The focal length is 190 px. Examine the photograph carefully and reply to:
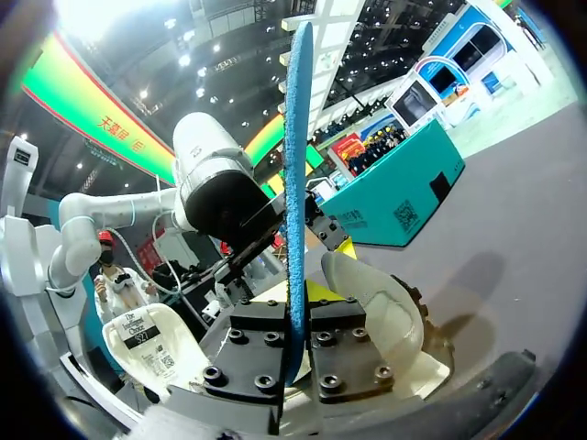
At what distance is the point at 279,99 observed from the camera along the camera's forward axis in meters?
6.52

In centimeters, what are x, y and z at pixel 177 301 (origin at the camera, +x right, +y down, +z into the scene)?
(-130.2, 98.1, 164.7)

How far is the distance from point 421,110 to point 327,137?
13.361ft

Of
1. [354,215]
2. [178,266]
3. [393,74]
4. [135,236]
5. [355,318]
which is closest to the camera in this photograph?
[355,318]

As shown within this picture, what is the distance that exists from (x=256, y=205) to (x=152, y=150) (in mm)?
6642

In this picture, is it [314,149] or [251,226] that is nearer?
[251,226]

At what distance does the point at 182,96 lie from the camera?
4.21m

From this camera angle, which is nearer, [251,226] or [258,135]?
[251,226]

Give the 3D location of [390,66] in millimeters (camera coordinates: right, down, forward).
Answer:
(4394, -6849, 6544)

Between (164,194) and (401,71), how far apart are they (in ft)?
33.30

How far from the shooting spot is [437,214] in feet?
0.94

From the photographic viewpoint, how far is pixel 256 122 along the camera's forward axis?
684.9 centimetres

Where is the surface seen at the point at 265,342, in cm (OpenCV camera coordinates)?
(-1.3, 5.2, 6.3)

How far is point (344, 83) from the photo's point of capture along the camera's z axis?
687.6 cm

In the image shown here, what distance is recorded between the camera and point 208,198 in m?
0.14

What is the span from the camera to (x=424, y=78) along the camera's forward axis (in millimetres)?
4153

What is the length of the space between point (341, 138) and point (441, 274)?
326.46 inches

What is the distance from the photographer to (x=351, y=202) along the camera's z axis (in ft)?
1.22

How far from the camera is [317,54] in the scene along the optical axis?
4.96 meters

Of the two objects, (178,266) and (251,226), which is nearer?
(251,226)

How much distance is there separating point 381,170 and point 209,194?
10.40 inches

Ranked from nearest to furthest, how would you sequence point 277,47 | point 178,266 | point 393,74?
point 178,266
point 277,47
point 393,74

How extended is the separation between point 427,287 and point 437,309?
4.1 cm
